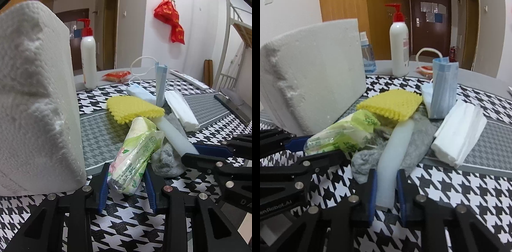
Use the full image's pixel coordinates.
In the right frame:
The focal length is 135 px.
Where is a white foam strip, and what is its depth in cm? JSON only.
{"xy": [393, 155], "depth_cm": 13.1}
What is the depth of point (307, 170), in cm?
9.9
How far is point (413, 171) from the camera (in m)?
0.146
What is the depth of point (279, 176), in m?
0.081
